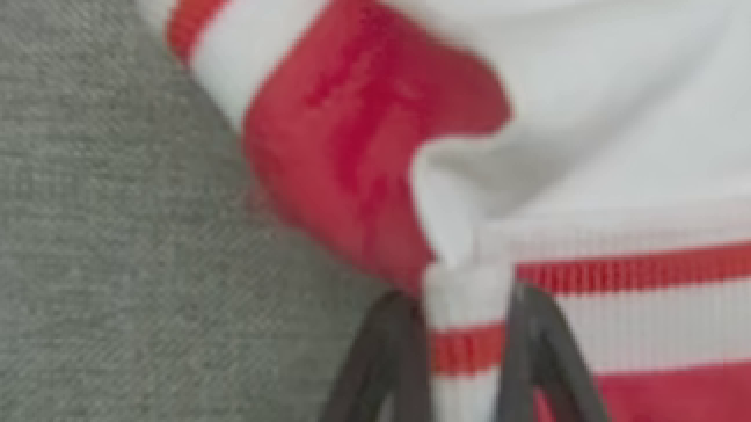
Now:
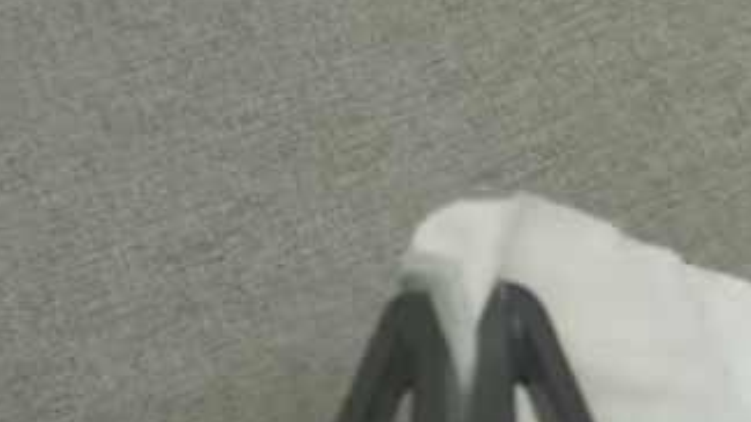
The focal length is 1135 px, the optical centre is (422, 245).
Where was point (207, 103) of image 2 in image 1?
out of view
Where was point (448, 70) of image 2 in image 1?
out of view
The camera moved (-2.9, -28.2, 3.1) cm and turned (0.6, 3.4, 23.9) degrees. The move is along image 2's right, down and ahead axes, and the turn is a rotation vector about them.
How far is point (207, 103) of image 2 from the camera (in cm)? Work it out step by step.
Same point in image 1: out of view, so can't triangulate
Estimated depth ~ 19.9 cm
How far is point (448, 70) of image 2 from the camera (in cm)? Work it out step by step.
Same point in image 1: out of view, so can't triangulate
Estimated depth ~ 20.3 cm
